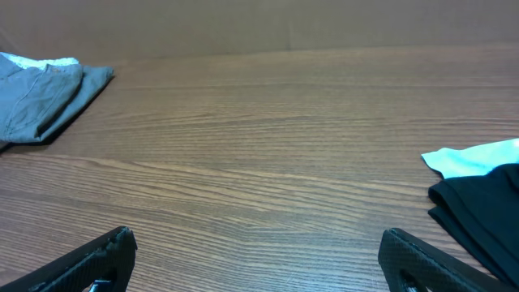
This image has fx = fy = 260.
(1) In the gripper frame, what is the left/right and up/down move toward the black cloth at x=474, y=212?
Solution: 0.201 meters right / 0.086 meters down
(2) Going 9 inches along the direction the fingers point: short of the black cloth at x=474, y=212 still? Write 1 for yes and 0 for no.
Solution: 0
